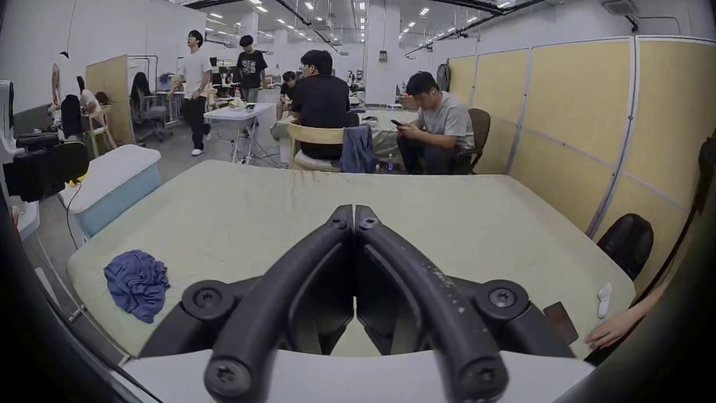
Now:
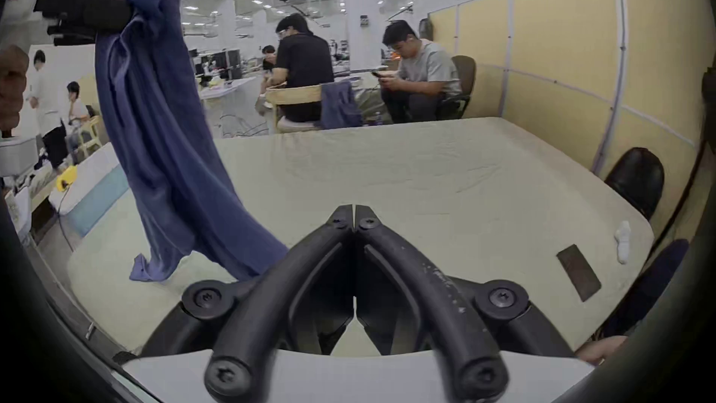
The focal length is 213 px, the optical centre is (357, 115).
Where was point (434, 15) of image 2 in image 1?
[453, 61]
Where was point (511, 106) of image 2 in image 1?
[519, 163]
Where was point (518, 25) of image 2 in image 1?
[534, 84]
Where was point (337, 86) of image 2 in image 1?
[358, 130]
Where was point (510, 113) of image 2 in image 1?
[518, 171]
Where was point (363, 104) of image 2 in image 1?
[378, 144]
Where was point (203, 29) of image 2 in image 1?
[224, 38]
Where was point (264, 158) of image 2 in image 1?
[285, 196]
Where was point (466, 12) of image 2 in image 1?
[486, 64]
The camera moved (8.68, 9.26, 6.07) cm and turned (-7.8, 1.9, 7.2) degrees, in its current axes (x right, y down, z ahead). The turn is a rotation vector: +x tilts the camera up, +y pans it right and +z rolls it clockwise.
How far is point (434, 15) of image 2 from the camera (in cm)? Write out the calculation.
Match in image 1: (453, 61)
Lens distortion: too large to triangulate
Estimated depth ≈ 282.8 cm
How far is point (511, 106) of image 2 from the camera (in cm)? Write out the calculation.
Match in image 1: (519, 163)
Lens distortion: too large to triangulate
Estimated depth ≈ 139.7 cm
